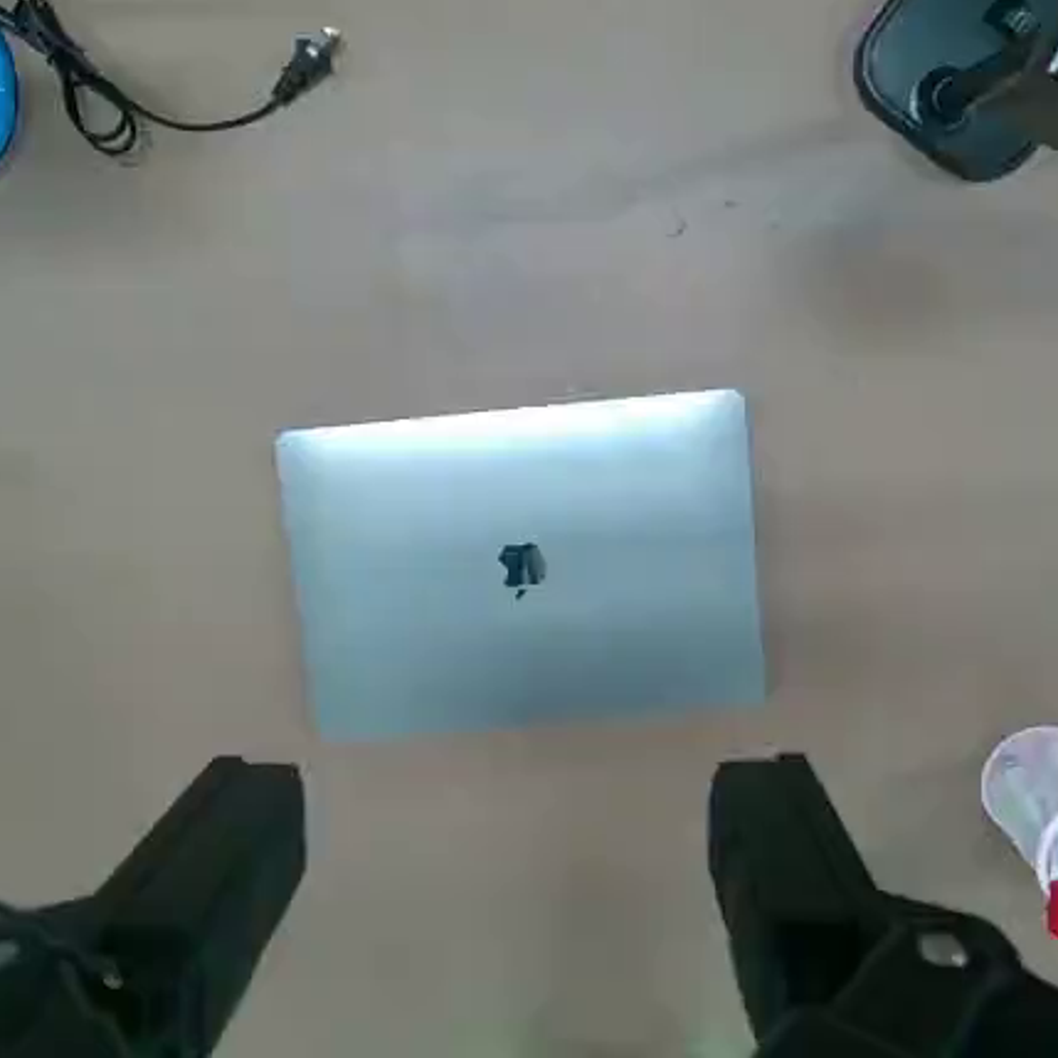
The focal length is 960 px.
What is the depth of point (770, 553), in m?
0.63
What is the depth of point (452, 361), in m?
0.62
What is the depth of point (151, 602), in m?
0.64
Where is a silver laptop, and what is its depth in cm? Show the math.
Location: (521, 565)
Edge pixels: (296, 586), (753, 546)
Size in the image = √((753 − 296)² + (586 − 546)²) = 459 px
True size ≈ 30.3 cm
Distance = focal length × true size ÷ size in the image = 960 × 30.3 ÷ 459 = 63.4 cm
